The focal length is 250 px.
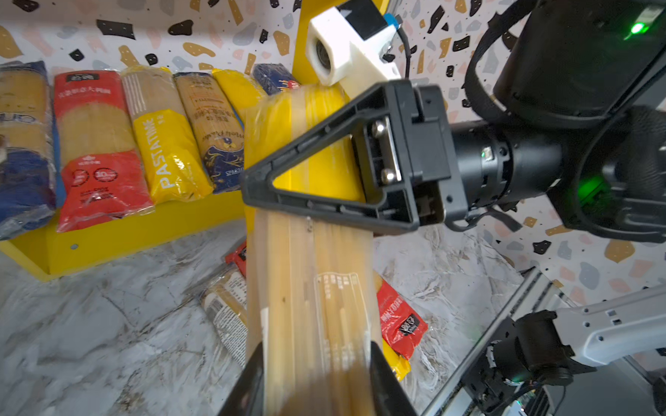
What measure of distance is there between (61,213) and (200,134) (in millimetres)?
189

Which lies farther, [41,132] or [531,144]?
[41,132]

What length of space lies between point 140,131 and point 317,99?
328 millimetres

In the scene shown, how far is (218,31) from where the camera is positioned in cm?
54.9

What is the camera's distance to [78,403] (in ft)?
0.943

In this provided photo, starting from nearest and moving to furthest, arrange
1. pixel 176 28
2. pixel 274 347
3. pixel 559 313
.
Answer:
pixel 274 347 < pixel 559 313 < pixel 176 28

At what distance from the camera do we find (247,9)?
0.553 meters

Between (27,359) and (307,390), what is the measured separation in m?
0.457

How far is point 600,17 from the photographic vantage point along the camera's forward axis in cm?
11.2

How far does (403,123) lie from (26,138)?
42.9cm

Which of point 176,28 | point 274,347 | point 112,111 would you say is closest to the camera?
point 274,347

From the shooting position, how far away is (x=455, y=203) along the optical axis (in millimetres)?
122

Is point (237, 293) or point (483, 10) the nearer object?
point (237, 293)

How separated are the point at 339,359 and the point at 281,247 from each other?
0.143 feet

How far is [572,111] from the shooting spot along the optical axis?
0.440 feet

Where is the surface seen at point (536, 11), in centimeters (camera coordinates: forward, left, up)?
(13.2, -10.0, 9.1)

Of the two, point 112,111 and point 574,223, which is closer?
point 574,223

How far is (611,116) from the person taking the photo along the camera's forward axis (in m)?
0.139

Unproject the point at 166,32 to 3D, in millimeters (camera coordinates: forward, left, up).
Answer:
(495, 329, 322)

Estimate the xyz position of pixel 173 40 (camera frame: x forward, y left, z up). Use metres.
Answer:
(0.509, 0.325, 0.316)

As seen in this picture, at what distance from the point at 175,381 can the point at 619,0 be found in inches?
19.39

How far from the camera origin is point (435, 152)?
0.402ft

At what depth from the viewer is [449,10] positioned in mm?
672
